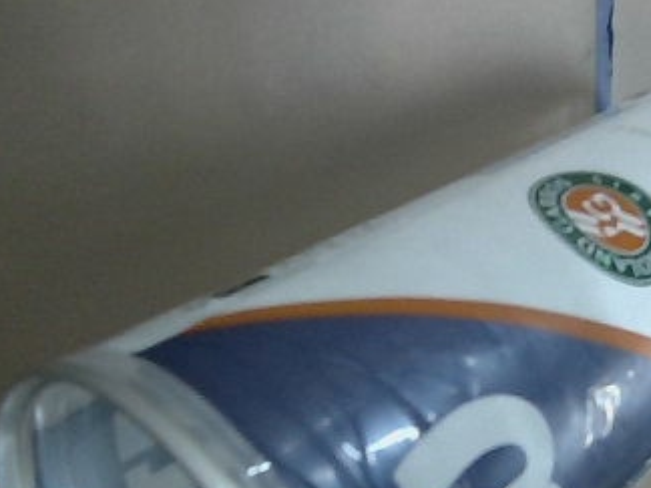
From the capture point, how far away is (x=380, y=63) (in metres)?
0.199

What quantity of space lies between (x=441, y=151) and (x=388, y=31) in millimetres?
35

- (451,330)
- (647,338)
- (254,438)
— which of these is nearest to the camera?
(254,438)

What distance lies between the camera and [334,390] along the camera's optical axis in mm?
124

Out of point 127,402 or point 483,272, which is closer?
point 127,402

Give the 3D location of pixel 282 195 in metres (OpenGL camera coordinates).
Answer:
(-0.008, 0.009, -0.187)

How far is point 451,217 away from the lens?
0.162 m

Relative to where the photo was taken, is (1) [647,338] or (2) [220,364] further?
(1) [647,338]

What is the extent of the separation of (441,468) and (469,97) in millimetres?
121

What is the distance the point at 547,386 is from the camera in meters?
0.140

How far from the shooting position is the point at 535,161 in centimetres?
18.5

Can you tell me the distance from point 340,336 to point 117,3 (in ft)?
0.210

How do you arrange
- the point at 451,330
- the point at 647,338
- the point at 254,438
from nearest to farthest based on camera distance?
the point at 254,438
the point at 451,330
the point at 647,338

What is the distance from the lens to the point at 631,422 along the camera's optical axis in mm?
153

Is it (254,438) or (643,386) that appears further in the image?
(643,386)

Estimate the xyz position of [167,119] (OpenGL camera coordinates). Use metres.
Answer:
(-0.026, 0.021, -0.164)

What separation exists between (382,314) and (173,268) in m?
0.050

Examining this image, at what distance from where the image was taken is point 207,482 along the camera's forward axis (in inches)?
4.37

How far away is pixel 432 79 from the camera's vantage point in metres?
0.213

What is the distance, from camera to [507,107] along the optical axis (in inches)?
9.30

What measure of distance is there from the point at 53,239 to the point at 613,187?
101 mm

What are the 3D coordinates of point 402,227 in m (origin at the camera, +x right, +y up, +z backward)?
(0.013, 0.003, -0.160)

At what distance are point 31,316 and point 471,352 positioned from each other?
6.9 cm
